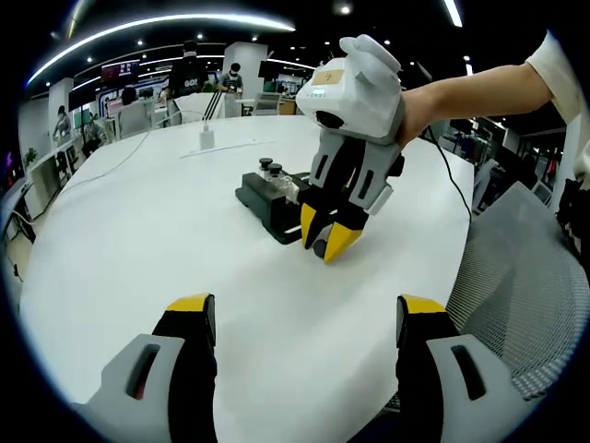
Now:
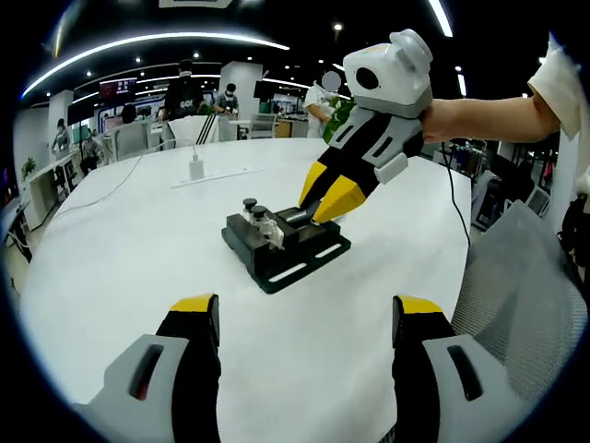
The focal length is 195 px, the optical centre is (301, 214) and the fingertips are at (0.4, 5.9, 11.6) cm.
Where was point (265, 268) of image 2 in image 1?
[280, 221]
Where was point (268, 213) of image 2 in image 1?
[283, 172]
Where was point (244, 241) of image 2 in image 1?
[261, 194]
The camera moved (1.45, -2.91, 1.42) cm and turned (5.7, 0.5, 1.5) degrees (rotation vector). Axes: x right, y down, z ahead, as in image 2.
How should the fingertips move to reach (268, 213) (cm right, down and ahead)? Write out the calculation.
Same point in image 1: (283, 172)
Lens distortion: small
Without the rotation = (283, 172) rotated by (-5.7, -0.5, -1.5) degrees = (281, 192)
Shift in y = 192 - 213 = -21 px
Pixels from centre = 192 - 214 = -22 px
Depth = (focal length * move down - pixels from centre * move ahead) / shift = (195 * (-2.91) - (-22) * 1.42) / (-21) = (-567.45 - (-31.24)) / (-21) = -536.21 / (-21) = 25.5 cm
Right of the camera = (x - centre x) * depth / focal length = (268 - 301) * 25.5 / 195 = -4.3 cm
Down from the camera = (y - centre y) * depth / focal length = (213 - 214) * 25.5 / 195 = -0.1 cm
From the fingertips = (right, down, depth) - fingertips = (-4.3, -0.1, 25.5) - (0.4, 5.9, 11.6) = (-4.7, -6.0, 13.9) cm
Between the fingers? no
